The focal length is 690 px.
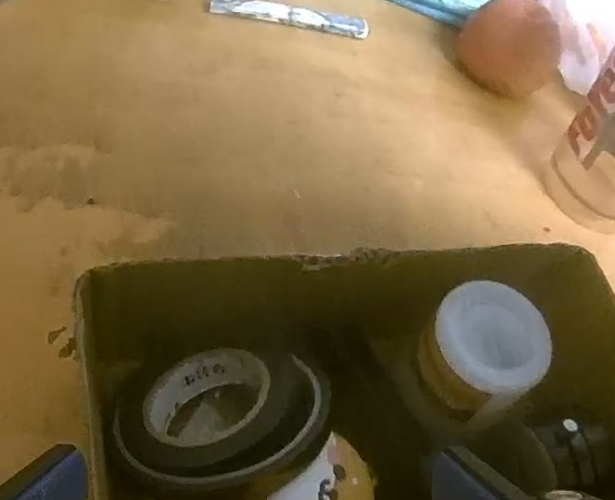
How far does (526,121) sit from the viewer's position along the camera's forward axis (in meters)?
0.500

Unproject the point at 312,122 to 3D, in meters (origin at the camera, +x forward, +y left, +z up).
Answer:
(0.434, -0.003, 0.081)

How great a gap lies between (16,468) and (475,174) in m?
0.328

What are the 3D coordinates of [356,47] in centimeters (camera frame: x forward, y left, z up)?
(50.0, -3.8, 15.1)

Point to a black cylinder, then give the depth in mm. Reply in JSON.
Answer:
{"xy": [574, 447], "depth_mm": 259}

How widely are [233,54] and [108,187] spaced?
15.0cm

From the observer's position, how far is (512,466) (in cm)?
26.6

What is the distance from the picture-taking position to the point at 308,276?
27.7cm

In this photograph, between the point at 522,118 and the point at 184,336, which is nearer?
the point at 184,336

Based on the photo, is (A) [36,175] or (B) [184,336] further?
(A) [36,175]

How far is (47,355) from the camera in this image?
295 millimetres

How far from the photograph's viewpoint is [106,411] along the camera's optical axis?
27.0 cm

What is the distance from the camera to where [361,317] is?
1.029 feet

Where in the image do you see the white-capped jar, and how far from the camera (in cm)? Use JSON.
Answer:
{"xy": [486, 354], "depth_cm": 27.9}

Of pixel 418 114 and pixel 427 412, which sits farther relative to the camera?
pixel 418 114

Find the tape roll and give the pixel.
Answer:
(221,414)

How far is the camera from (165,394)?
0.886ft

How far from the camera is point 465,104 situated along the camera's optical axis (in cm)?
49.1

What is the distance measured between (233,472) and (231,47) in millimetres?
318

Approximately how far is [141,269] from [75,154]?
15.4 cm
